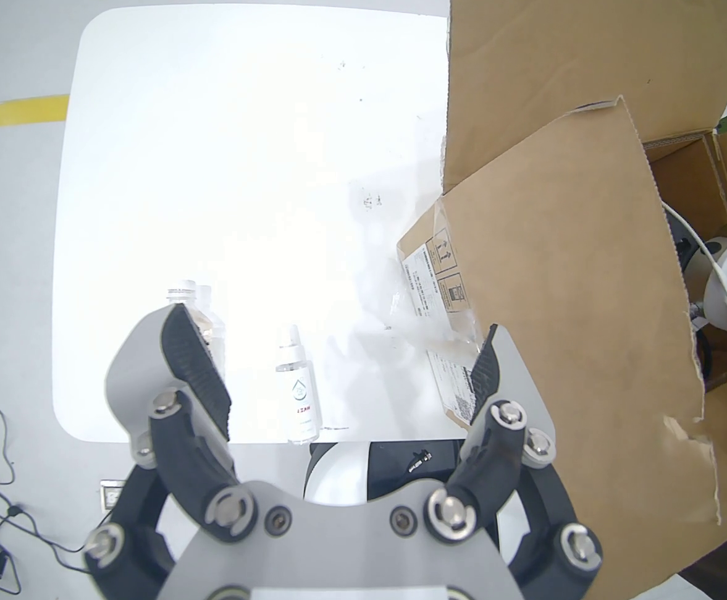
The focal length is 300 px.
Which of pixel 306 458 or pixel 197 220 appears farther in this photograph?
pixel 306 458

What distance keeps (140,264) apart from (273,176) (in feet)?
0.670

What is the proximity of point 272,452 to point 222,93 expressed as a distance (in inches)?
34.87

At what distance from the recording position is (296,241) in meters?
0.380

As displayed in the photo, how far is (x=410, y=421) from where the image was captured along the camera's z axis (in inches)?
15.26

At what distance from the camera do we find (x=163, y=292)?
354 millimetres

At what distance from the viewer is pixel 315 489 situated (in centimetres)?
67.2

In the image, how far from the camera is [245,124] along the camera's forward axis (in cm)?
38.0

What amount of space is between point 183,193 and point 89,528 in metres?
1.164

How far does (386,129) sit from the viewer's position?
40.5cm

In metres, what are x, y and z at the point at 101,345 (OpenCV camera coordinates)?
(-0.332, 0.057, 0.339)

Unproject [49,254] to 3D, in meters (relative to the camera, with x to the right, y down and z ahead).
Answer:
(-1.018, -0.150, 0.843)

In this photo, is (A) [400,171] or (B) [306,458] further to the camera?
(B) [306,458]

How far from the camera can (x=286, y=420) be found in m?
0.329

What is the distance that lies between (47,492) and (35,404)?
0.289 metres

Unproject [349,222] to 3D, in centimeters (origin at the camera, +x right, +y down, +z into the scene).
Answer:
(-1.8, -10.2, 39.1)

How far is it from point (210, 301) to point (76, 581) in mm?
1265

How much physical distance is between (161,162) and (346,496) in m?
0.726

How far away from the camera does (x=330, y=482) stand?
675 millimetres

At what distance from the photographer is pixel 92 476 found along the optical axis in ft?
2.647

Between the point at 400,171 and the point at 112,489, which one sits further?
the point at 112,489
